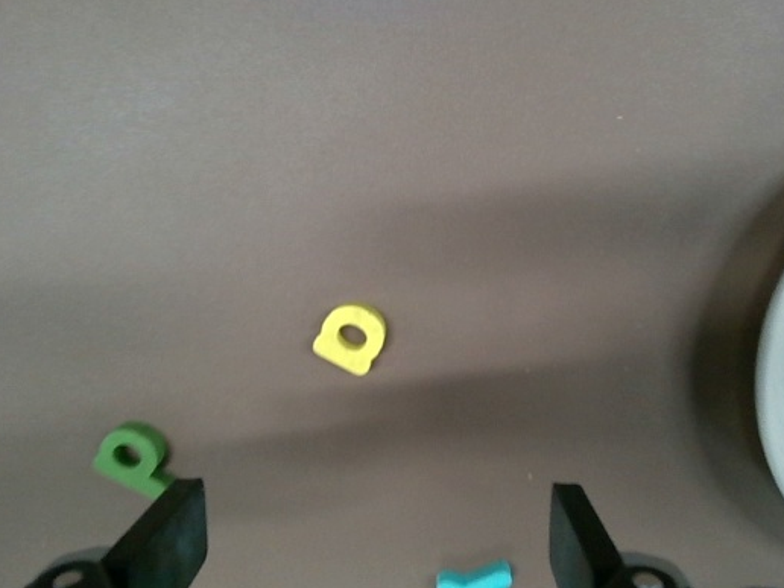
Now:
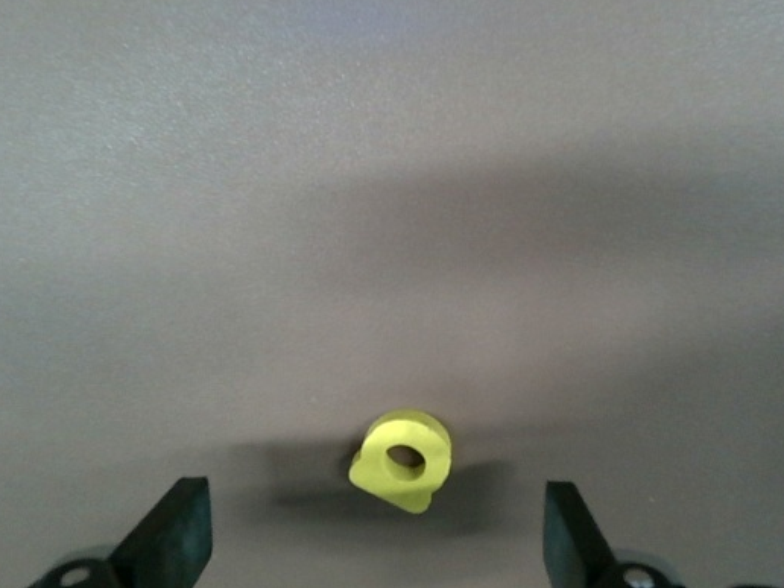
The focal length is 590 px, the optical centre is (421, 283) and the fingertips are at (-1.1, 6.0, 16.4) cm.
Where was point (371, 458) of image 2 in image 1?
[328, 333]
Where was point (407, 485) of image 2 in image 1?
[354, 354]
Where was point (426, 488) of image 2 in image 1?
[366, 357]
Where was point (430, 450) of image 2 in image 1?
[370, 328]
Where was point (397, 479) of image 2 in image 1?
[347, 350]
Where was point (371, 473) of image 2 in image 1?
[328, 345]
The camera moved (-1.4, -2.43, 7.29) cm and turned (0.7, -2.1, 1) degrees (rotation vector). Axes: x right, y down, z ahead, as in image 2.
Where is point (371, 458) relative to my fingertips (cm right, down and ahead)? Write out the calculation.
Same point in image 1: (328, 333)
Lens distortion: small
With the camera's turn undone = (328, 333) rotated by (-0.7, 2.1, -1) degrees = (351, 341)
Shift in y = 341 − 458 = -117 px
Pixels from centre = 341 − 283 = 58 px
Depth = (focal length × move down − pixels from centre × move ahead) ÷ shift = (590 × (-2.43) − 58 × 7.29) ÷ (-117) = (-1433.7 − 422.82) ÷ (-117) = -1856.52 ÷ (-117) = 15.9 cm
Right of the camera = (x − centre x) × depth ÷ focal length = (371 − 421) × 15.9 ÷ 590 = -1.3 cm
Down from the camera = (y − centre y) × depth ÷ focal length = (458 − 283) × 15.9 ÷ 590 = 4.7 cm
Offset = (right, down, depth) − fingertips = (-1.3, 4.7, 15.9) − (-1.1, 6.0, 16.4) = (-0.2, -1.3, -0.5) cm
Would the fingertips close on that exact spot? maybe
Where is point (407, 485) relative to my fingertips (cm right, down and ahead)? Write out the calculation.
Same point in image 1: (354, 354)
Lens distortion: small
With the camera's turn undone = (354, 354) rotated by (-0.7, 2.1, -1) degrees = (377, 362)
Shift in y = 362 − 485 = -123 px
Pixels from centre = 362 − 283 = 79 px
Depth = (focal length × move down − pixels from centre × move ahead) ÷ shift = (590 × (-2.43) − 79 × 7.29) ÷ (-123) = (-1433.7 − 575.91) ÷ (-123) = -2009.61 ÷ (-123) = 16.3 cm
Right of the camera = (x − centre x) × depth ÷ focal length = (407 − 421) × 16.3 ÷ 590 = -0.4 cm
Down from the camera = (y − centre y) × depth ÷ focal length = (485 − 283) × 16.3 ÷ 590 = 5.6 cm
Offset = (right, down, depth) − fingertips = (-0.4, 5.6, 16.3) − (-1.1, 6.0, 16.4) = (0.7, -0.4, -0.1) cm
Would the fingertips close on that exact spot? yes
